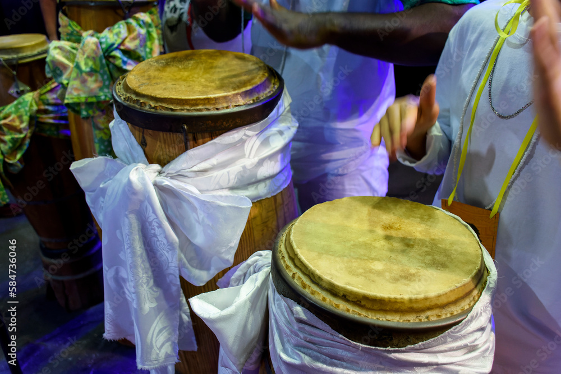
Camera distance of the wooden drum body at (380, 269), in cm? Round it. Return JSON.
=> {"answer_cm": 78}
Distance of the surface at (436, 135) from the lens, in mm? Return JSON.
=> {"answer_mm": 1009}
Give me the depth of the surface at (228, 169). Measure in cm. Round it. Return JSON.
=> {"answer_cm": 104}
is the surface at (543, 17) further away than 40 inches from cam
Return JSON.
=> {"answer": false}
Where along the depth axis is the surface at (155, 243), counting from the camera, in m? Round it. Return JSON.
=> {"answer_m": 1.05}
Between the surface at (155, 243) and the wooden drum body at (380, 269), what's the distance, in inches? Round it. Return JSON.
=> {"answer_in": 19}
